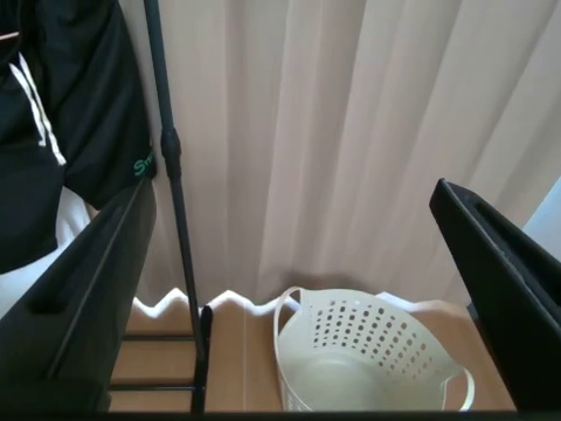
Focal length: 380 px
- camera range to the spot at pixel column 310, row 204: 40.7 inches
- estimated depth of the spot at pixel column 9, row 114: 21.0 inches
- closer to viewer the spot at pixel column 75, row 61 vs the spot at pixel column 297, row 234: the spot at pixel column 75, row 61
- distance camera to the spot at pixel column 219, row 244: 45.8 inches
- line length the spot at pixel column 75, row 61 to the spot at pixel column 327, row 146: 21.5 inches
- measured depth of the spot at pixel column 327, row 146: 35.3 inches
- camera depth of the spot at pixel column 199, row 95: 31.0 inches
